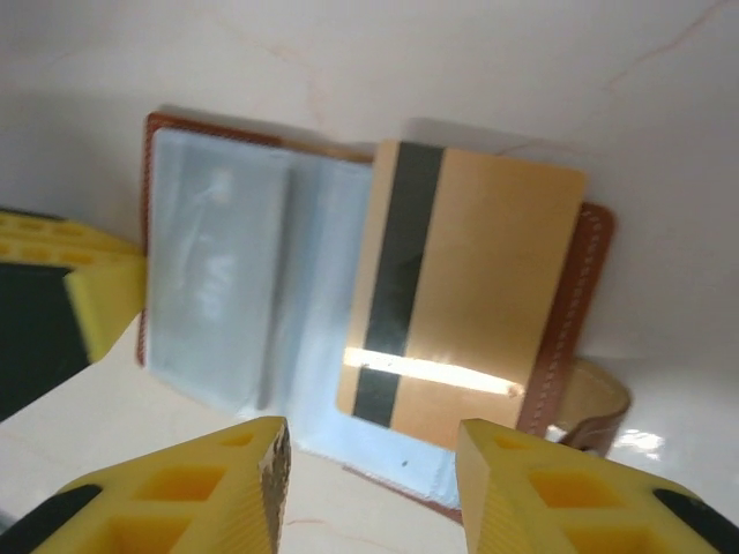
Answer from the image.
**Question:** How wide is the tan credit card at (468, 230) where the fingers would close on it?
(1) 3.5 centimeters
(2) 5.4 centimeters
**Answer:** (2)

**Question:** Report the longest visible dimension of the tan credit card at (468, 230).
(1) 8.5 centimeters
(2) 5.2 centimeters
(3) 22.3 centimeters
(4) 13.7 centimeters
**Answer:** (1)

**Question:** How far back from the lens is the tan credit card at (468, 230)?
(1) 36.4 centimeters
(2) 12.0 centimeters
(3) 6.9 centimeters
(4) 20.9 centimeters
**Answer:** (2)

